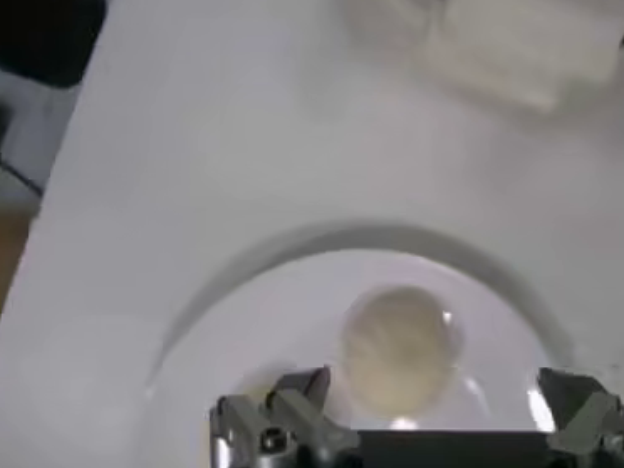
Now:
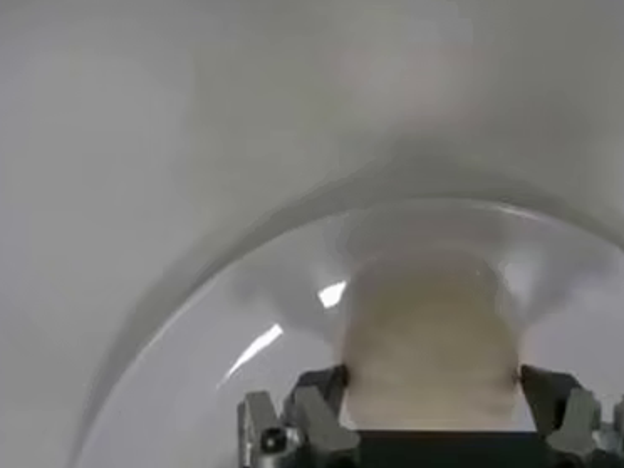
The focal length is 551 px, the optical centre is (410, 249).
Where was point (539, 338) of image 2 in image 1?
[494, 353]
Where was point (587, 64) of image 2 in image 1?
[580, 182]
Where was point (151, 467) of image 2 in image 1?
[225, 362]
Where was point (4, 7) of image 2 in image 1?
[210, 37]
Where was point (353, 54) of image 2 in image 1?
[426, 131]
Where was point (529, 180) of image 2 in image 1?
[518, 248]
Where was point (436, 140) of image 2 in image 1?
[465, 204]
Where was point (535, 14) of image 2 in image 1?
[555, 138]
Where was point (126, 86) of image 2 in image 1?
[274, 111]
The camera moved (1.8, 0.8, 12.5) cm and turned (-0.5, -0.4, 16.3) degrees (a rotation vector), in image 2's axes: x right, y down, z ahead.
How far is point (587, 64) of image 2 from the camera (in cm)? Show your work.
Same point in image 1: (580, 182)
Lens distortion: small
Corrected for the turn = (580, 182) rotated by (0.5, 0.4, -16.3) degrees = (558, 131)
Parallax in y = 131 - 64 = 67 px
Pixels from centre = 131 - 249 = -118 px
Depth = (focal length * move down - pixels from centre * move ahead) / parallax = (551 * 0.8 - (-118) * 12.5) / 67 = (440.8 - (-1475)) / 67 = 1915.8 / 67 = 28.6 cm
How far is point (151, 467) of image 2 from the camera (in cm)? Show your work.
Same point in image 1: (225, 362)
Lens distortion: small
Corrected for the turn = (225, 362) rotated by (0.5, 0.4, -16.3) degrees = (268, 403)
Parallax in x = 268 - 151 = 117 px
Pixels from centre = 268 - 410 = -142 px
Depth = (focal length * move right - pixels from centre * move ahead) / parallax = (551 * 1.8 - (-142) * 12.5) / 117 = (991.8 - (-1775)) / 117 = 2766.8 / 117 = 23.6 cm
